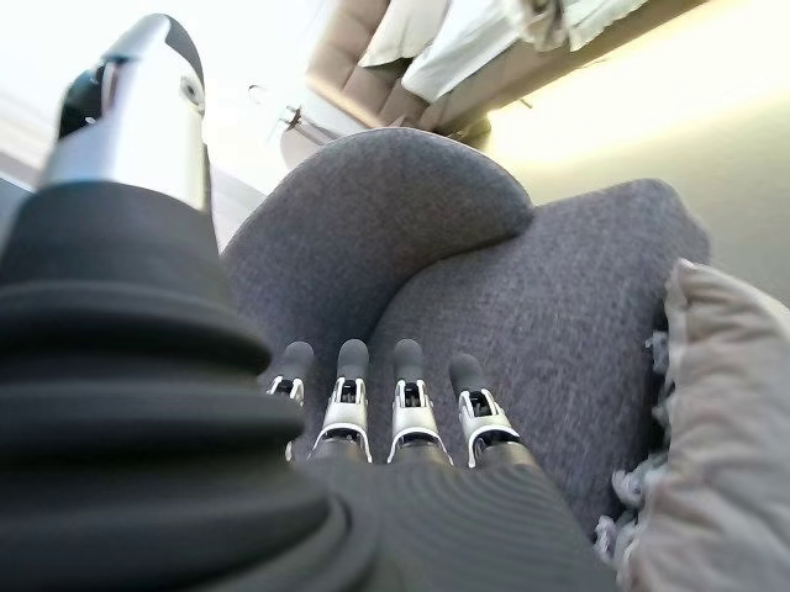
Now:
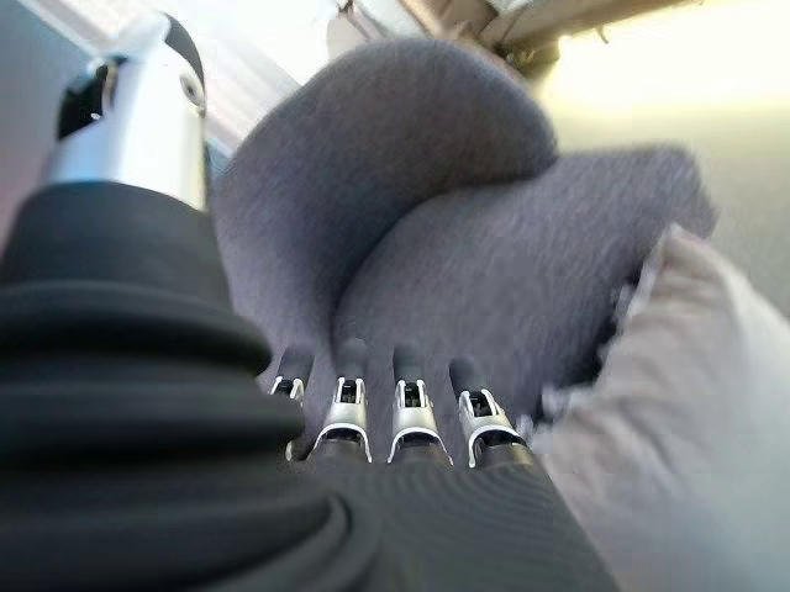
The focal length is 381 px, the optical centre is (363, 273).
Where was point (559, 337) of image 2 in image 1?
[608, 404]
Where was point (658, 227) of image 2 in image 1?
[665, 264]
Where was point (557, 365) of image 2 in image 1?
[617, 442]
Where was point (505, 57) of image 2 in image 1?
[447, 136]
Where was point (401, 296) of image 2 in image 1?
hidden
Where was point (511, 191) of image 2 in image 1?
[499, 254]
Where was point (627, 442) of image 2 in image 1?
[733, 519]
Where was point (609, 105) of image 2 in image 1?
[553, 158]
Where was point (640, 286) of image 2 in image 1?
[672, 330]
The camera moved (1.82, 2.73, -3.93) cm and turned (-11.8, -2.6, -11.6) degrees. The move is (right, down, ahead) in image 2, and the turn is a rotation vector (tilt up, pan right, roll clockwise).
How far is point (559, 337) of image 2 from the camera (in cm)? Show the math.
Match in image 1: (608, 404)
Lens distortion: small
Corrected for the turn = (608, 404) rotated by (11.8, 2.6, 11.6) degrees = (594, 370)
Disparity in x = 594 - 559 = 35 px
Pixels from centre = 594 - 363 = 231 px
Depth = (focal length · move right - pixels from centre · move ahead) / disparity = (381 · 1.82 - 231 · (-3.93)) / 35 = (693.42 - (-907.83)) / 35 = 1601.25 / 35 = 45.8 cm
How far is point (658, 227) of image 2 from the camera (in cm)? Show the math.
Match in image 1: (665, 264)
Lens distortion: small
Corrected for the turn = (665, 264) rotated by (11.8, 2.6, 11.6) degrees = (701, 249)
Disparity in x = 701 - 658 = 43 px
Pixels from centre = 701 - 363 = 338 px
Depth = (focal length · move right - pixels from centre · move ahead) / disparity = (381 · 1.82 - 338 · (-3.93)) / 43 = (693.42 - (-1328.34)) / 43 = 2021.76 / 43 = 47.0 cm
